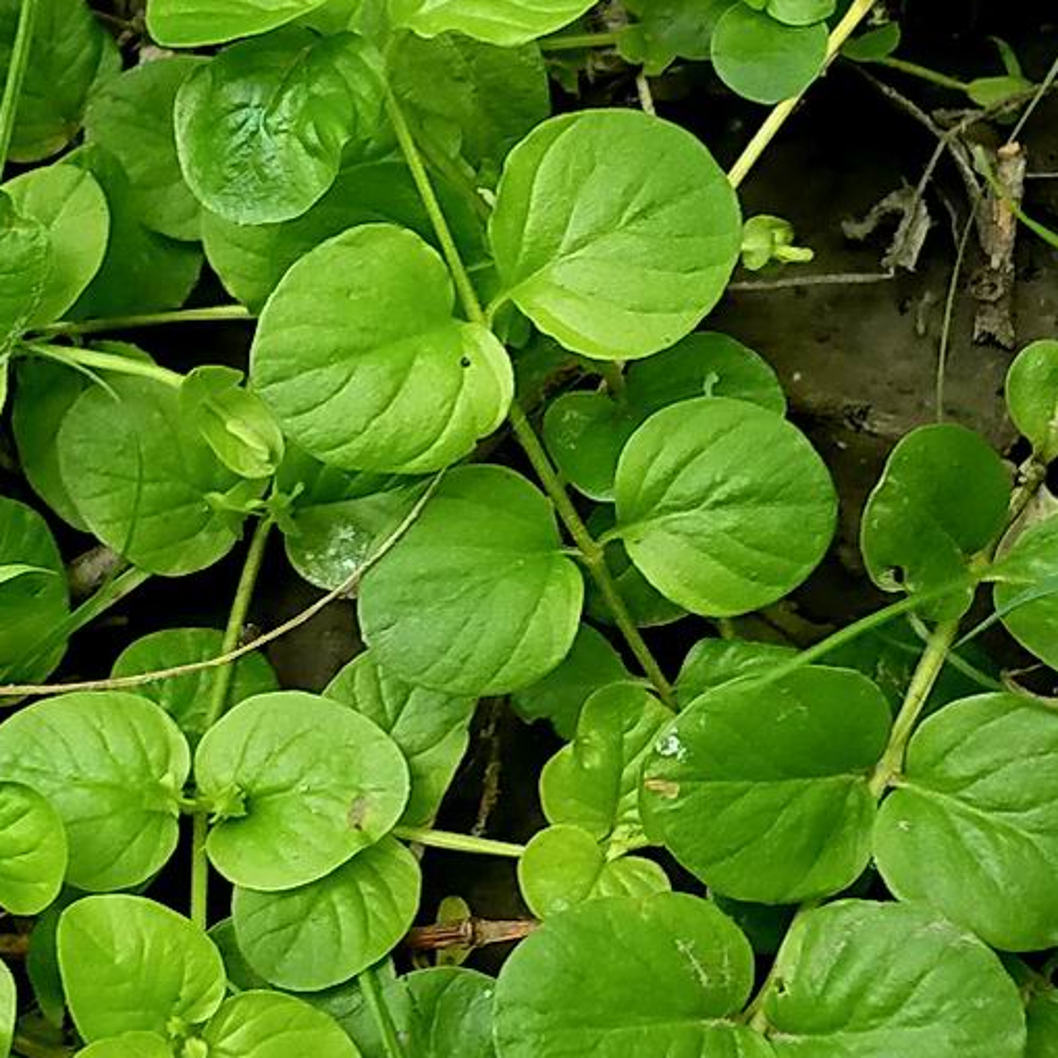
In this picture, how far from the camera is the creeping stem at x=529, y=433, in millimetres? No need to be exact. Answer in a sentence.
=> It's roughly 198 mm from the lens.
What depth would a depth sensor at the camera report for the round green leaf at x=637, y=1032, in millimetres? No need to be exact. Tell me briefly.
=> Close to 182 mm.
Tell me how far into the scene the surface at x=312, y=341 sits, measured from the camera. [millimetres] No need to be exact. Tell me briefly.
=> Depth: 185 mm.
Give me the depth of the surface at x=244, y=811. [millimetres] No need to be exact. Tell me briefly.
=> 194 mm or so.
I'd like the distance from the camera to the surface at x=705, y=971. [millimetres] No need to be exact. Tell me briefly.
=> About 185 mm.
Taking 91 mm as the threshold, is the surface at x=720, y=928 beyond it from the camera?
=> yep
